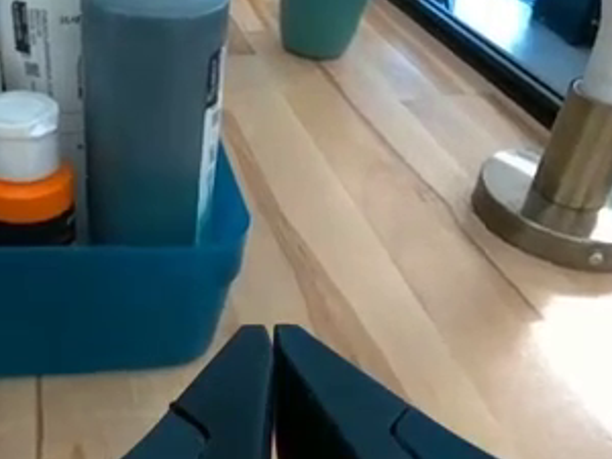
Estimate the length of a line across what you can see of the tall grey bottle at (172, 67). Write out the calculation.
Physical size ≈ 4.6 cm
Endpoints: (84, 67), (223, 67)
Apparent size = 223 − 84 = 139 px
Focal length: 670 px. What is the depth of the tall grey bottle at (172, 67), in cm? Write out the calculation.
Distance = focal length × physical size / apparent size = 670 × 4.6 / 139 = 22.2 cm
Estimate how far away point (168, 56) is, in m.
0.211
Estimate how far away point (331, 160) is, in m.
0.418
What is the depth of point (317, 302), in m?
0.308
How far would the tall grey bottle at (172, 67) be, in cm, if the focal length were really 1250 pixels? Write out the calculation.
Distance = focal length × physical size / apparent size = 1250 × 4.6 / 139 = 41.4 cm
